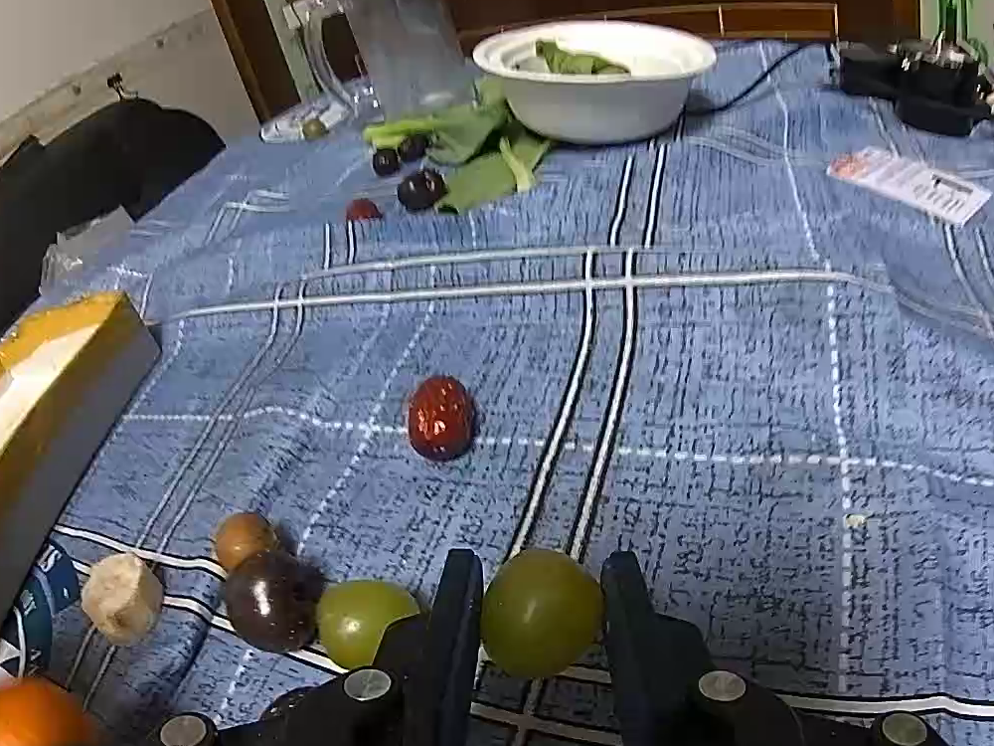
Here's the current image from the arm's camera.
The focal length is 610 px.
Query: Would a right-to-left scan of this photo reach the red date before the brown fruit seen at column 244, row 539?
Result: yes
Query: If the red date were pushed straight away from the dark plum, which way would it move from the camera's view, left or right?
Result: right
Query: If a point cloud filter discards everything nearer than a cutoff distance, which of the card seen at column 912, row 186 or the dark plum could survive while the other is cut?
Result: the card
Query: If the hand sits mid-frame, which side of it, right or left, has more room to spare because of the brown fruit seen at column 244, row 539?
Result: right
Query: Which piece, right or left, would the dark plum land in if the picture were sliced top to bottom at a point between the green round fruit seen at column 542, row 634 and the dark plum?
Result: left
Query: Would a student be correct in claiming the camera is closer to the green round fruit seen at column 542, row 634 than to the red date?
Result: yes
